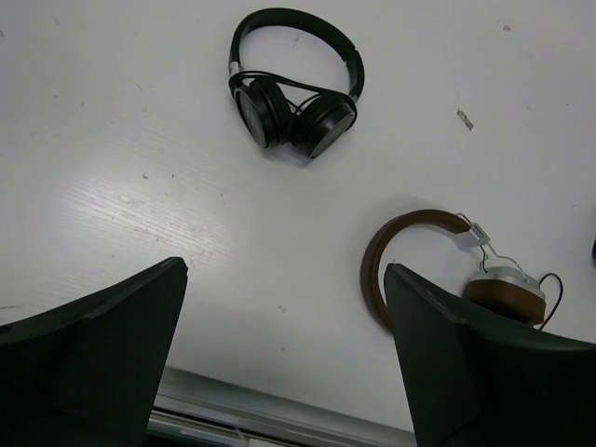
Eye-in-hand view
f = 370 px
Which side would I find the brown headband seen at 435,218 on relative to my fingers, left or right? Right, as far as I can tell.
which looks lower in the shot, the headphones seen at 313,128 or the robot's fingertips The robot's fingertips are lower in the shot.
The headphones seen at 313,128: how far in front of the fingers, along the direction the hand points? Roughly 211 millimetres ahead of the tips.
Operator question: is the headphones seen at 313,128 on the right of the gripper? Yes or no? yes
